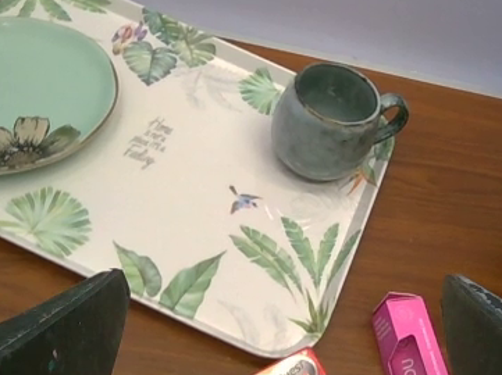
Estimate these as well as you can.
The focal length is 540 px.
Query: Would the centre of the photo get closer to the grey mug if the grey mug were nudged slightly leftward?
Result: Yes.
Query: After spinning the image half a turn, is the grey mug on the left-hand side?
Result: Yes.
